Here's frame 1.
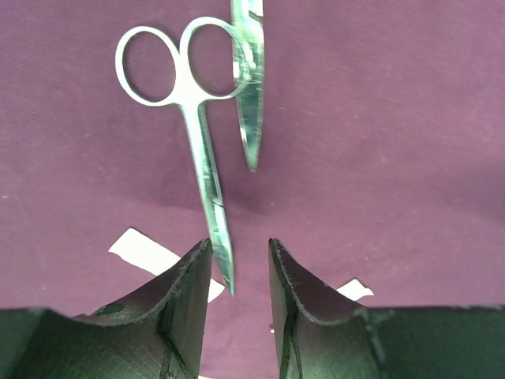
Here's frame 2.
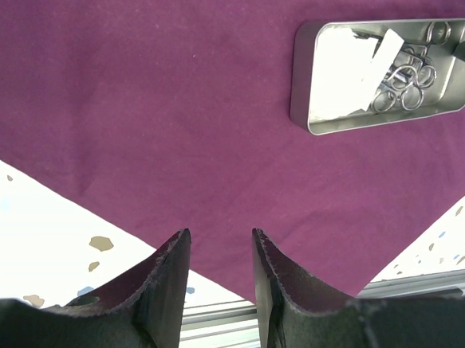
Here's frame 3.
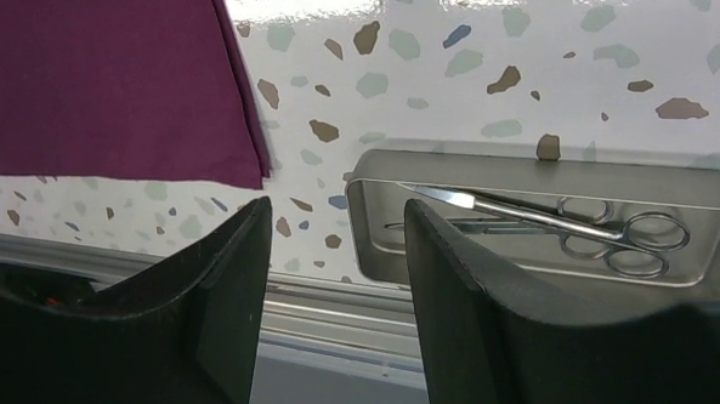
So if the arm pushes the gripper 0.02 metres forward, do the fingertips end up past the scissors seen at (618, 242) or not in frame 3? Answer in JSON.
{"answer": false}
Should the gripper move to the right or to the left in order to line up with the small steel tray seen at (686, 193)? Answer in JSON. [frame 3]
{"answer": "right"}
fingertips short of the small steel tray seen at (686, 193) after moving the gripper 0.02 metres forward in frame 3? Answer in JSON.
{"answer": true}
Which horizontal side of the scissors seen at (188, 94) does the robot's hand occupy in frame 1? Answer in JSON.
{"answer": "right"}
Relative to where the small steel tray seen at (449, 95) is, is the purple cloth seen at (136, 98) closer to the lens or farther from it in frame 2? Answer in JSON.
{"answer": "closer"}
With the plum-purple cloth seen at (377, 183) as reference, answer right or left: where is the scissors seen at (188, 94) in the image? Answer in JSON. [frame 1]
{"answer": "left"}
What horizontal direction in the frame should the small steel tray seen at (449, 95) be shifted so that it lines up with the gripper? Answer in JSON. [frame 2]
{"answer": "left"}
